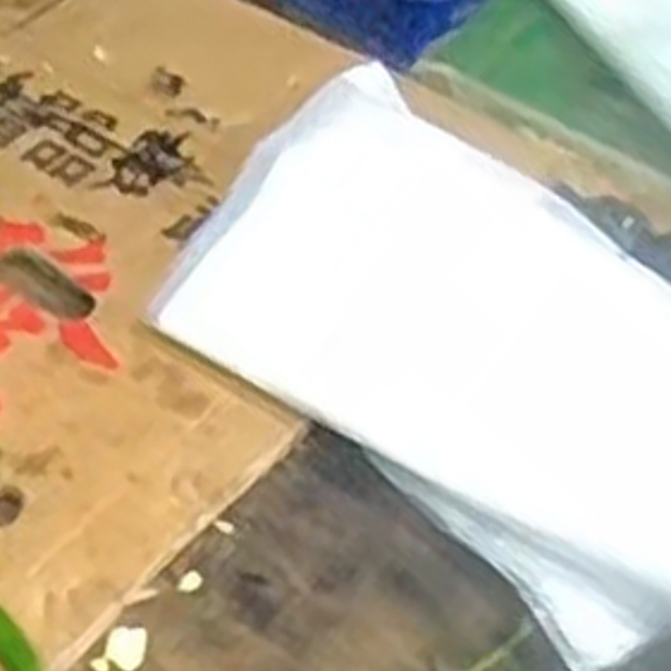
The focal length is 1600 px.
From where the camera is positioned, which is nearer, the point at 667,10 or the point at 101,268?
the point at 101,268

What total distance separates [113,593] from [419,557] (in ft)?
0.437

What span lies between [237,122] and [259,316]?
15.3cm

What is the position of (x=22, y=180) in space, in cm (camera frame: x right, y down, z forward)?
(-16.7, -8.3, 85.0)

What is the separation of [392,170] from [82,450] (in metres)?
0.222

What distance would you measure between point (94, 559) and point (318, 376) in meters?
0.143

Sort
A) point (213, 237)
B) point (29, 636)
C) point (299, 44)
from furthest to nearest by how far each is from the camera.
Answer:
point (299, 44) > point (213, 237) > point (29, 636)

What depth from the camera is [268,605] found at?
685 mm

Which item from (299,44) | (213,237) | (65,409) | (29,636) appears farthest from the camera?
(299,44)

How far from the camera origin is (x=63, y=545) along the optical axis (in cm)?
68.7

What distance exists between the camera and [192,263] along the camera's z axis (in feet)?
2.623

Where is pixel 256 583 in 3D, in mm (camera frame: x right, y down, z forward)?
(-34, 107, 690)

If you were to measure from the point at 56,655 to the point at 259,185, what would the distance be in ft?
0.921

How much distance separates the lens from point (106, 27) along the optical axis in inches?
37.51

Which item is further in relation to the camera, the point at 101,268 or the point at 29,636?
the point at 101,268

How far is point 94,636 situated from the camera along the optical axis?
2.184ft

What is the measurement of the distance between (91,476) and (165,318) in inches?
3.96

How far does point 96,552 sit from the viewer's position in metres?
0.686

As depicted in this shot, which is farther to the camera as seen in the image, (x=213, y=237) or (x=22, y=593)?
(x=213, y=237)

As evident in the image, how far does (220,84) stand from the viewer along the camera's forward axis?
908mm

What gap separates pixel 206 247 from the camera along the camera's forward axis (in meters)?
0.806

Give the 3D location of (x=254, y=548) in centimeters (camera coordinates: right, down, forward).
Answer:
(-3.6, 9.3, 70.1)

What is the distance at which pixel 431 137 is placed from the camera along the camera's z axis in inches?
32.64
